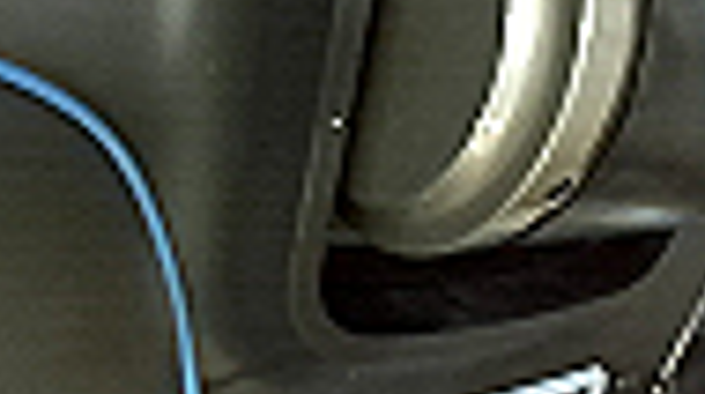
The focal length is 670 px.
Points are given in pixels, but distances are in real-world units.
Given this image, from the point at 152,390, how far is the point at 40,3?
114 millimetres

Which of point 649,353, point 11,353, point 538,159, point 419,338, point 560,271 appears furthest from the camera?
point 649,353

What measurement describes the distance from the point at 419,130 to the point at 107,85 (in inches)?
3.23

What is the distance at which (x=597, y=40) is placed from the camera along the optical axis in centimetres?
13.7

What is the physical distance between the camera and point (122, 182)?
0.182 m

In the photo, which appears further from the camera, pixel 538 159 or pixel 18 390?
pixel 18 390

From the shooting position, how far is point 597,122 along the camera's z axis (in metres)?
0.147

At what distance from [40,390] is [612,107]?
16.6cm

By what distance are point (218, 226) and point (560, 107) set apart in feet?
0.343

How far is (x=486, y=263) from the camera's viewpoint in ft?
0.961

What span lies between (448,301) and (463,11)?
0.445ft

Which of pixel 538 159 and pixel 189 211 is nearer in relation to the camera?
pixel 538 159

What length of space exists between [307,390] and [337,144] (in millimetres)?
100

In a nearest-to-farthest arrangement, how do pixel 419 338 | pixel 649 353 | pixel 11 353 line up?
1. pixel 11 353
2. pixel 419 338
3. pixel 649 353

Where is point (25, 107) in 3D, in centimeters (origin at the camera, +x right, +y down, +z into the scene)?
(-7.9, -2.2, 16.4)

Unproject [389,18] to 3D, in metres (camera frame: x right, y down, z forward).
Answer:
(0.010, -0.046, 0.172)

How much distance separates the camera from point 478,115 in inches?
5.88

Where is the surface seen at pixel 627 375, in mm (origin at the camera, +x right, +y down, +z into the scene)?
(154, 100, 366)

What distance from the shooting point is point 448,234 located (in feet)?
0.547

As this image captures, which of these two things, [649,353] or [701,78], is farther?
[649,353]

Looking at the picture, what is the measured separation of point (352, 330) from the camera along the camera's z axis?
0.705 feet

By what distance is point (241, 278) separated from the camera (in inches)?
7.94

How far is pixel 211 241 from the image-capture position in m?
0.198
